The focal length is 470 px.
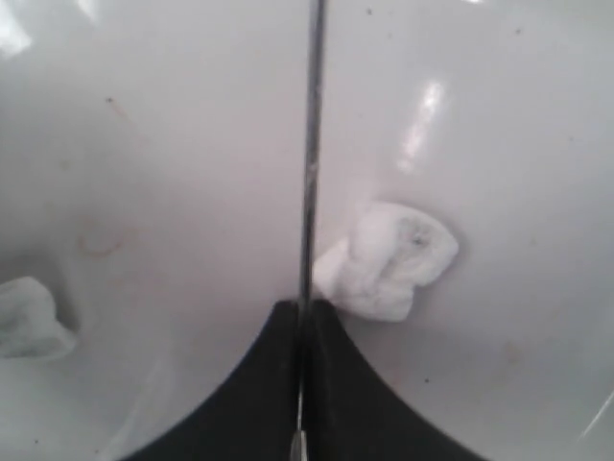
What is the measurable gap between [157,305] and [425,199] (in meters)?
0.076

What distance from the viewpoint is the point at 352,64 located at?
105mm

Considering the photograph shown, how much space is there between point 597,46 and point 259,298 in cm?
9.7

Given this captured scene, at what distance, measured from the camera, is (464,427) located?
0.455ft

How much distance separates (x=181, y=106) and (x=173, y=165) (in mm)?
15

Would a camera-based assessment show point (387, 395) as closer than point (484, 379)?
Yes

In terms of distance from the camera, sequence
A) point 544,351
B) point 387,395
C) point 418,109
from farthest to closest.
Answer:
1. point 544,351
2. point 418,109
3. point 387,395

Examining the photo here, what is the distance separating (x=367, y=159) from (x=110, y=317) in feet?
0.271

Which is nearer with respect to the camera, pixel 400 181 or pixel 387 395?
pixel 387 395

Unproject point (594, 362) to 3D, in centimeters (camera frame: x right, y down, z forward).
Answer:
(7.8, 4.1, 12.8)

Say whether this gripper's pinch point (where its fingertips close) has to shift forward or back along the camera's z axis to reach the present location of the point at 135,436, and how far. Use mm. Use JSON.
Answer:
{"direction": "forward", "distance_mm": 26}

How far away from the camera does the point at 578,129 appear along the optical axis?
107 mm

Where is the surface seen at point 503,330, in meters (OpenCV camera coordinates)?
(0.052, 0.032, 0.126)

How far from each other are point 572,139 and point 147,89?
0.097 m

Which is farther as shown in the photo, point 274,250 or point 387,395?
point 274,250

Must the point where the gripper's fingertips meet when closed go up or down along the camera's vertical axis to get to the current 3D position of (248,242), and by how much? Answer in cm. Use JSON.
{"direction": "up", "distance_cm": 2.4}

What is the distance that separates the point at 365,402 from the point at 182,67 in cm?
8.0

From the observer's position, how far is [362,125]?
0.109 m

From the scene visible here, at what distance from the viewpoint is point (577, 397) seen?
5.22 inches

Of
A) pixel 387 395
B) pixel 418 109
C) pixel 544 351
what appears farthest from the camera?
pixel 544 351

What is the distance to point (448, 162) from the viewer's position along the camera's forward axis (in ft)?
0.364

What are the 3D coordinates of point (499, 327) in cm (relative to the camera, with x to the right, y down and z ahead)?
(5.1, 3.1, 12.6)

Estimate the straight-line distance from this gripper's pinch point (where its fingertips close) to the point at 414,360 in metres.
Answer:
0.034

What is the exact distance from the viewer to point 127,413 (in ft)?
0.470

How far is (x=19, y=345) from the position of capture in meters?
0.125

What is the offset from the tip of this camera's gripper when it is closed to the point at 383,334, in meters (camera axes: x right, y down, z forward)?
(0.022, 0.002, 0.008)

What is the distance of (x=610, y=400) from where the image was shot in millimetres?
132
